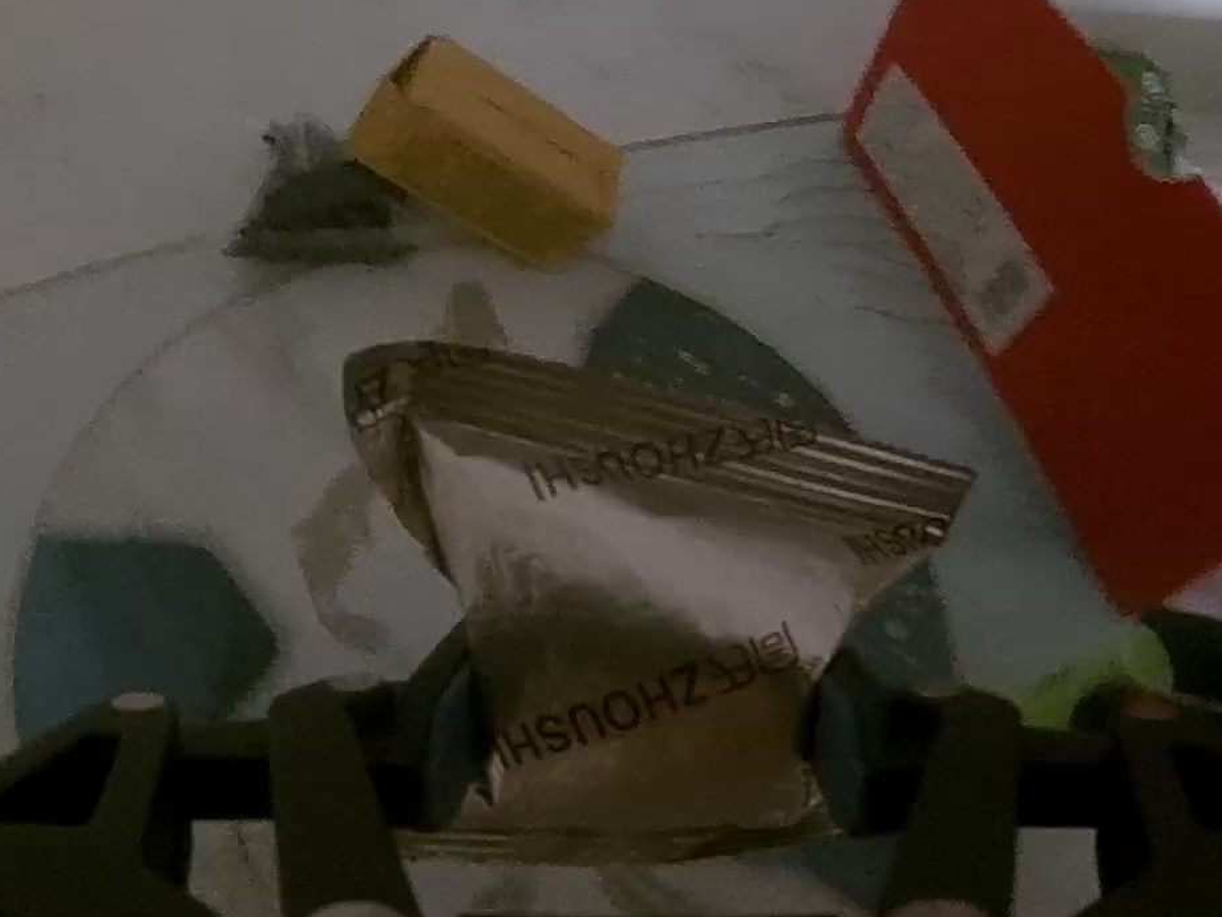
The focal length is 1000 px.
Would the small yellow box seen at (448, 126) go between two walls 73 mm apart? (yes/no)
yes
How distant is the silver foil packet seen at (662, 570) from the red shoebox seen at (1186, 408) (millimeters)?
176
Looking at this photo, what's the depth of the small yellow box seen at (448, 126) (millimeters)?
242
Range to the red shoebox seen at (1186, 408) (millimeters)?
236
